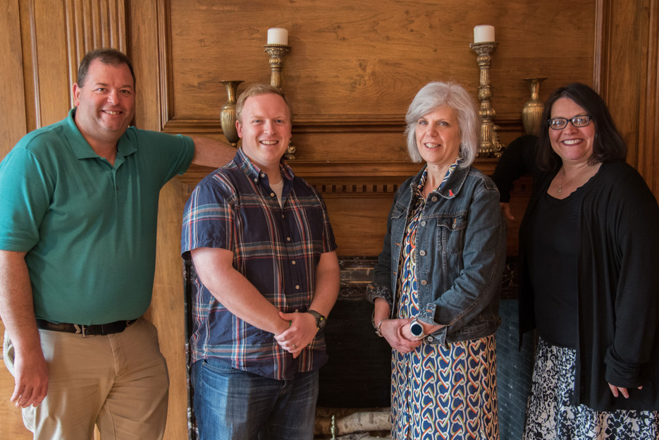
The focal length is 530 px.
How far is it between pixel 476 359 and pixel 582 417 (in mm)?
419

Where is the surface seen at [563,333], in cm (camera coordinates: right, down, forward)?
(76, 37, 171)

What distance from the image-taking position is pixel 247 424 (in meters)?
1.58

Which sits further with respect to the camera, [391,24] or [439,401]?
[391,24]

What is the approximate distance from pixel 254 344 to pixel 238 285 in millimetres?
188

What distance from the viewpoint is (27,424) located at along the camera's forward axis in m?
1.68

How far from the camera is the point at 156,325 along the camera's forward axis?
2.27m

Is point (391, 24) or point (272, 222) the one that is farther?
point (391, 24)

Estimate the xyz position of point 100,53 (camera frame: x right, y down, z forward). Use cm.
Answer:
(-72, -52, 168)

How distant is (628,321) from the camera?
5.11 ft

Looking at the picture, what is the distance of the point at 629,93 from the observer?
2184 millimetres

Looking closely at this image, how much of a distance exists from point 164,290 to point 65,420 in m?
0.71

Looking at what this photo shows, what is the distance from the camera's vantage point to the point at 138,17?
2.20 meters

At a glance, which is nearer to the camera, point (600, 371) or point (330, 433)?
point (600, 371)

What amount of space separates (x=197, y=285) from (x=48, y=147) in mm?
610

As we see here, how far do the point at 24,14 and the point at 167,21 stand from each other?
0.58 metres

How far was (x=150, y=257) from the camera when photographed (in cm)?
177

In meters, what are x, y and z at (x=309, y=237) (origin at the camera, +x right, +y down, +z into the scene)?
(-0.06, 0.06, 1.68)

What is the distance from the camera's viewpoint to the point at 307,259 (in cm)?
167

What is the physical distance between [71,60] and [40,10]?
0.76 ft

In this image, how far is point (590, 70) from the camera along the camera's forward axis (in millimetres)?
2241
